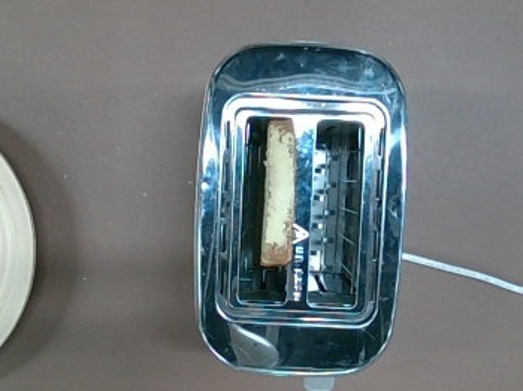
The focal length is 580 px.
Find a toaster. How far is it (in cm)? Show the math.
Position in the image: (302, 81)
Endpoints: (293, 374), (307, 43)
Apparent size = √((307 - 293)² + (374 - 43)²) = 331 px
Physical size ≈ 24.6 cm
Distance from the camera = focal length · physical size / apparent size = 580 · 24.6 / 331 = 43.1 cm
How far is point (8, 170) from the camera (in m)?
0.572
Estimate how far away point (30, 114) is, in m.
0.603
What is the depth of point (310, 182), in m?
0.427
